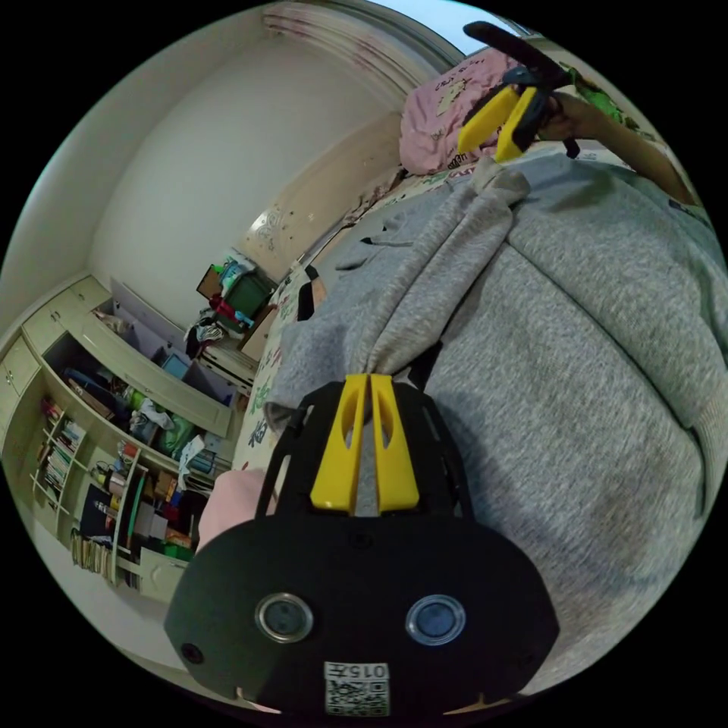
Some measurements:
Check which of the spot at pixel (508, 473) and the spot at pixel (265, 299) is farther from the camera. Answer in a sentence.

Between the spot at pixel (508, 473) and the spot at pixel (265, 299), the one lying at greater depth is the spot at pixel (265, 299).

Which sits further from the lens, the spot at pixel (224, 482) or the spot at pixel (501, 324)? Answer in a sentence.

Out of the spot at pixel (501, 324) and the spot at pixel (224, 482), the one further from the camera is the spot at pixel (224, 482).

In this picture, how far from the camera is the spot at pixel (194, 341)? Round it. Answer in a sentence.

The camera is separated from the spot at pixel (194, 341) by 2.1 m.

Which is nearer to the camera, would you say: the spot at pixel (226, 418) or the spot at pixel (178, 400)? Answer in a sentence.

Between the spot at pixel (226, 418) and the spot at pixel (178, 400), the one that comes first in depth is the spot at pixel (178, 400).

